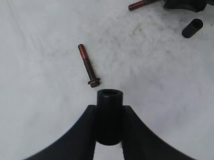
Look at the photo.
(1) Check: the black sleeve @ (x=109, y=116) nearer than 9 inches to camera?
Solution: Yes.
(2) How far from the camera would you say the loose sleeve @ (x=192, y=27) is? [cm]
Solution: 25
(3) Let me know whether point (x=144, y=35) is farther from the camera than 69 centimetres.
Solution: No.
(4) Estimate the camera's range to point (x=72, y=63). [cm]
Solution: 27
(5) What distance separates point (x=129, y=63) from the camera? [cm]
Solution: 27
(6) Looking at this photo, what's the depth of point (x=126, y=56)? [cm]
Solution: 27
